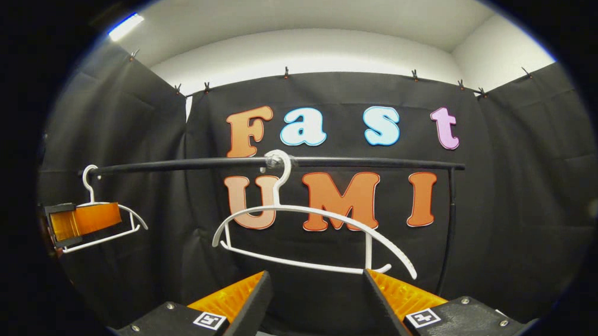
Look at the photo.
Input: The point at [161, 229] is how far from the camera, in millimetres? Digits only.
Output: 809
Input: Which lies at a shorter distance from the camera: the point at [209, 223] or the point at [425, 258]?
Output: point at [425, 258]
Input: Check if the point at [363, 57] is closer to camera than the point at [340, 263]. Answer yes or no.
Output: No.
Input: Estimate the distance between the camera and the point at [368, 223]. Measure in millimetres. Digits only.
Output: 824
